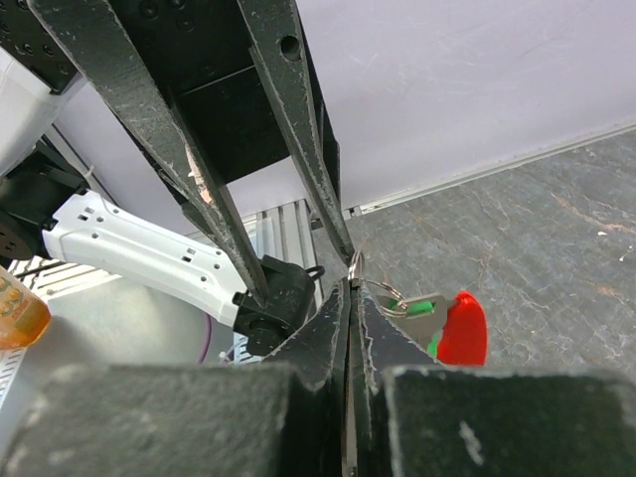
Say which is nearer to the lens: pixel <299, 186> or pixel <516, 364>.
pixel <516, 364>
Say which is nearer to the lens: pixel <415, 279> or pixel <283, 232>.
pixel <415, 279>
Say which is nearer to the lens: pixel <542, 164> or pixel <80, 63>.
pixel <80, 63>
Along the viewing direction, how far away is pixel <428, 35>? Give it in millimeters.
601
